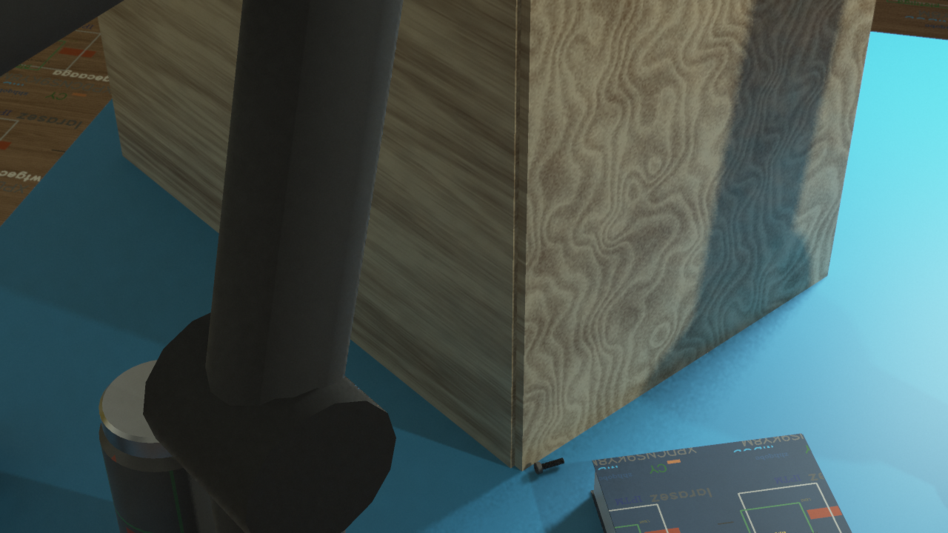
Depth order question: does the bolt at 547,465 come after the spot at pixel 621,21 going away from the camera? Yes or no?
yes
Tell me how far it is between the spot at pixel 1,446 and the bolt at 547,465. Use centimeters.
34.8 centimetres
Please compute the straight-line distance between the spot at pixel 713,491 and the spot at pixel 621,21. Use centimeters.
28.5 centimetres
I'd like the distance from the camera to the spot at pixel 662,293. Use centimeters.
93.8 centimetres
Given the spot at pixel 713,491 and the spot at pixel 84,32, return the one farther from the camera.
the spot at pixel 84,32
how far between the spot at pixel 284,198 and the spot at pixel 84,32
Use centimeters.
271.0 centimetres
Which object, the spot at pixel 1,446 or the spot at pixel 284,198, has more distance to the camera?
the spot at pixel 1,446
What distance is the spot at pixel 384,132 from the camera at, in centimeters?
87.9 centimetres
